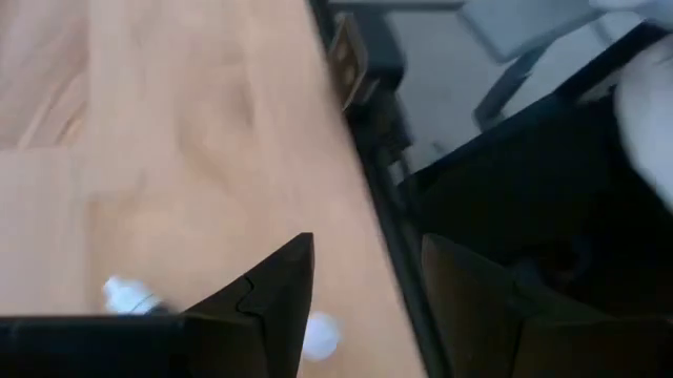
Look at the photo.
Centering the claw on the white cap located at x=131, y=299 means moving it 103 millimetres to the left and 41 millimetres down.
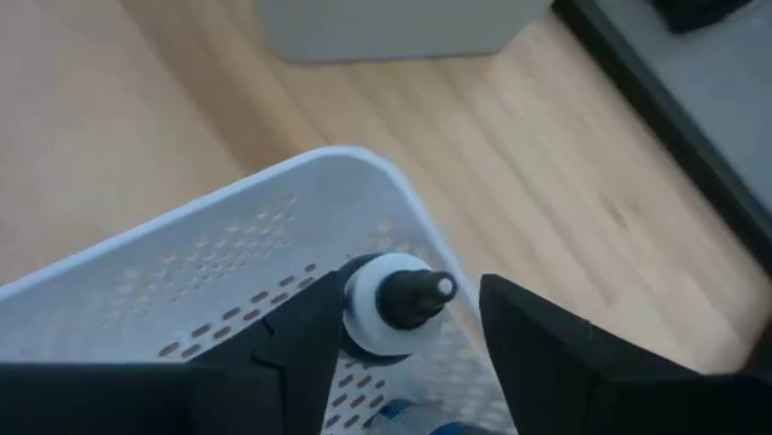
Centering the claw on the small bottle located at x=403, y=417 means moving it 1 millimetre to the left and 92 millimetres down.
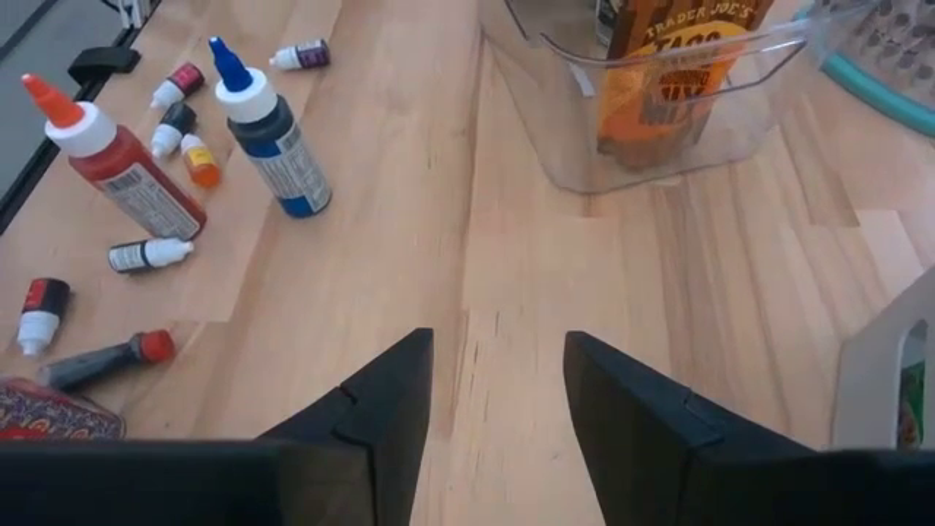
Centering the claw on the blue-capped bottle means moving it 119 millimetres to the left and 39 millimetres up.
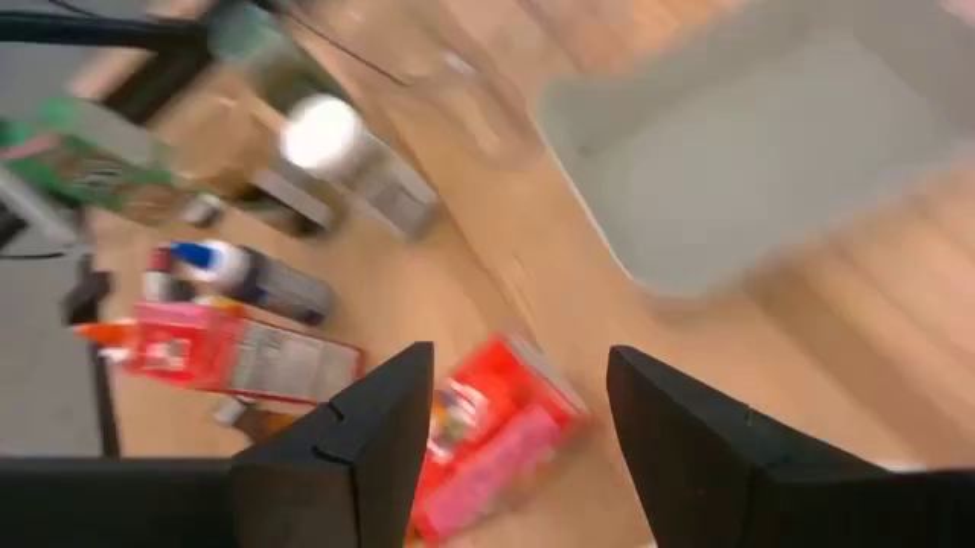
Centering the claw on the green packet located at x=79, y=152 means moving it 326 millimetres to the left and 12 millimetres up.
